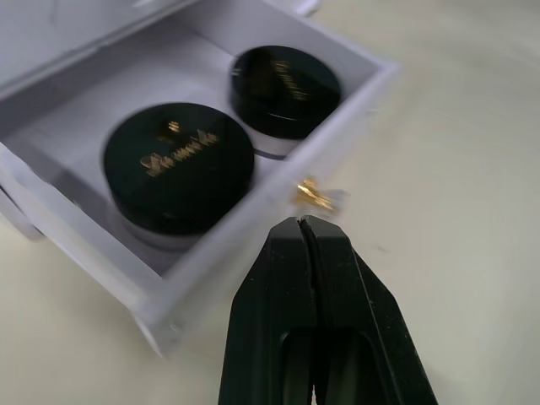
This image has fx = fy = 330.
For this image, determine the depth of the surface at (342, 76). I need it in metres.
about 0.161 m
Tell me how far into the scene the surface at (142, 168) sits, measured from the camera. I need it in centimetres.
about 10.6 cm
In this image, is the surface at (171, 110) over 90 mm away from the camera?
yes
